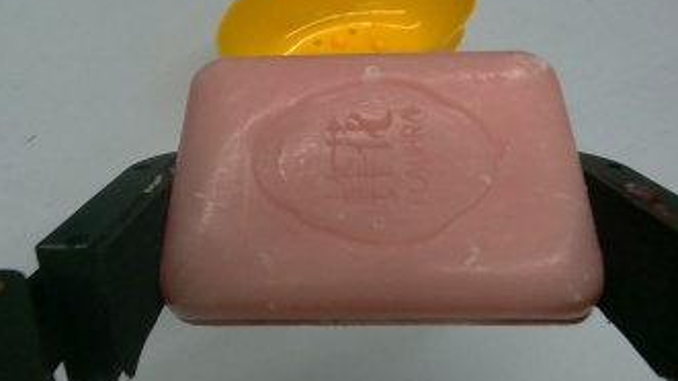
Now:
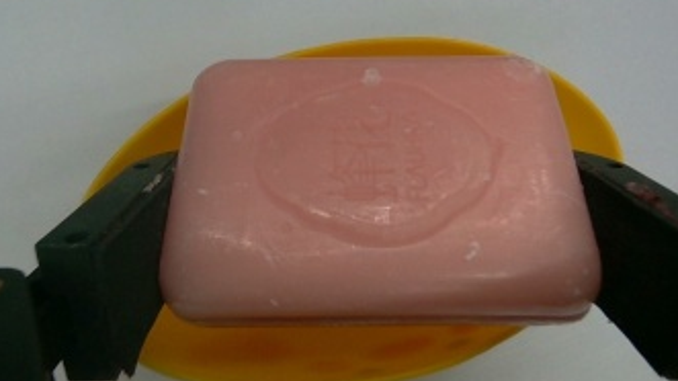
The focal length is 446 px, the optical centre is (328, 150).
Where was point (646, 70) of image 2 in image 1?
out of view
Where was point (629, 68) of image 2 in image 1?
out of view
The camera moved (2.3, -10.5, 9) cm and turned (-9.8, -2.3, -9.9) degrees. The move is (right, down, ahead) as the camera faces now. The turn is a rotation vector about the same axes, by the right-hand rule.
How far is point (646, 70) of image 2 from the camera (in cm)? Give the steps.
Match in image 1: out of view, so can't triangulate
Depth by eye ≈ 18.8 cm
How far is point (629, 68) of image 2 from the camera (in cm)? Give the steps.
Match in image 1: out of view, so can't triangulate
Depth by eye ≈ 18.7 cm
